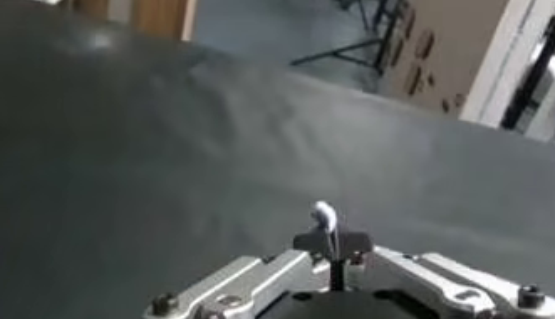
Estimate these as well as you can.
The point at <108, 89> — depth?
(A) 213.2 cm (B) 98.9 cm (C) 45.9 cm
C
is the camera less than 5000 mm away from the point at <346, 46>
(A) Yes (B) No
A
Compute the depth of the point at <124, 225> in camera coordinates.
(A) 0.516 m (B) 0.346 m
B
